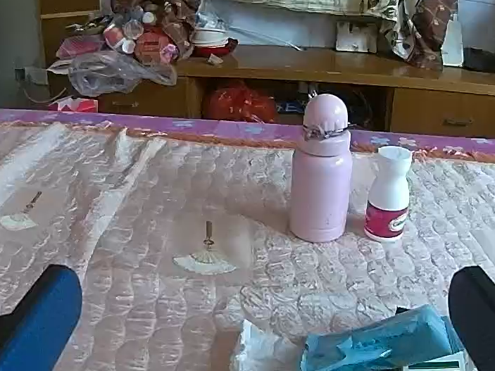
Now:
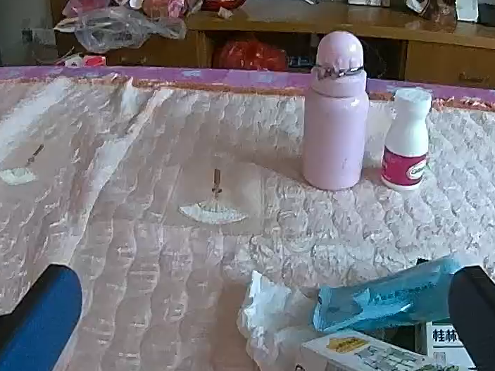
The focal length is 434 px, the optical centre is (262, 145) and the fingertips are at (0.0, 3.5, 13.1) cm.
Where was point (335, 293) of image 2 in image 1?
[320, 341]
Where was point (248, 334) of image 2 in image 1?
out of view
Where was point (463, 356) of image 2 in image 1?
out of view
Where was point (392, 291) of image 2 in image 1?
[373, 339]
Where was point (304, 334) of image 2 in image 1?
out of view
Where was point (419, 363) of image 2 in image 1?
out of view
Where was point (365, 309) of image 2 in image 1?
[347, 355]
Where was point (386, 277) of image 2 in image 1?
[367, 326]
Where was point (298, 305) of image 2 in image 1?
[285, 351]
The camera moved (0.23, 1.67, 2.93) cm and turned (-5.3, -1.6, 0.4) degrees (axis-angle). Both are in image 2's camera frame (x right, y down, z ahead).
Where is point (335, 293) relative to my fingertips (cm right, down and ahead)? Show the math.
Same point in image 1: (320, 341)
Lens distortion: too large to triangulate
Estimated depth ≈ 30.0 cm
Right of the camera ≈ 5.3 cm
Down from the camera ≈ 10.8 cm
From the fingertips = (right, down, depth) - fingertips = (5.3, 10.8, 30.0) - (0.0, 3.5, 13.1) = (5.3, 7.3, 16.9) cm
If I closed now, would that point be between the fingertips? no
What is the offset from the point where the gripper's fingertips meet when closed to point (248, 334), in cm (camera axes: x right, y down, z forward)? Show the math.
Same point in image 1: out of view, so can't triangulate
Estimated depth ≈ 28.5 cm
Right of the camera ≈ -1.0 cm
Down from the camera ≈ 13.3 cm
From the fingertips = (right, down, depth) - fingertips = (-1.0, 13.3, 28.5) - (0.0, 3.5, 13.1) = (-1.0, 9.8, 15.4) cm
If I closed now, would that point be between the fingertips? no
